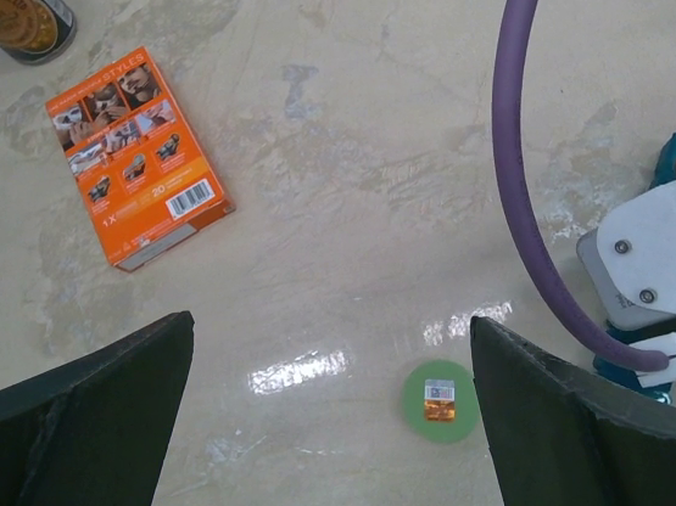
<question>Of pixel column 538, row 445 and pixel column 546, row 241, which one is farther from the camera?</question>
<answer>pixel column 546, row 241</answer>
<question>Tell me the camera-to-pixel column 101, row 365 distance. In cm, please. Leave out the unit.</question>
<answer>10.0</answer>
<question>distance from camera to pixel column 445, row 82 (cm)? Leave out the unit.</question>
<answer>37.6</answer>
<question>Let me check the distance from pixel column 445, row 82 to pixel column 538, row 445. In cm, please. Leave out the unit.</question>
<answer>33.6</answer>
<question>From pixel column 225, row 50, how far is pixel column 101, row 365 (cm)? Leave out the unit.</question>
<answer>38.9</answer>
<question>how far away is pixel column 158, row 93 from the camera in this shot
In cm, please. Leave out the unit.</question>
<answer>39.3</answer>
